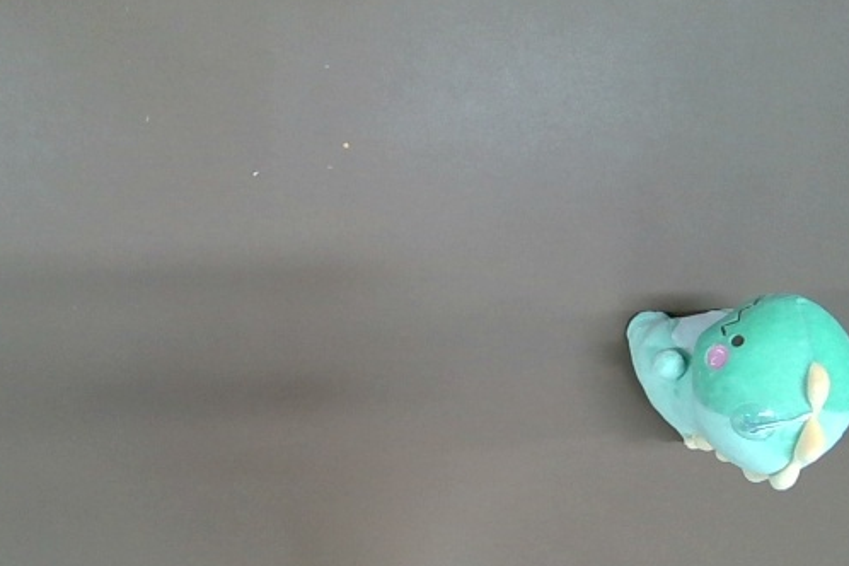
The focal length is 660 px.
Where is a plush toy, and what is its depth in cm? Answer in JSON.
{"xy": [756, 381], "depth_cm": 43.3}
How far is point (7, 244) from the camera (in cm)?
58.2
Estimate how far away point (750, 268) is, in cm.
57.2
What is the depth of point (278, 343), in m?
0.60
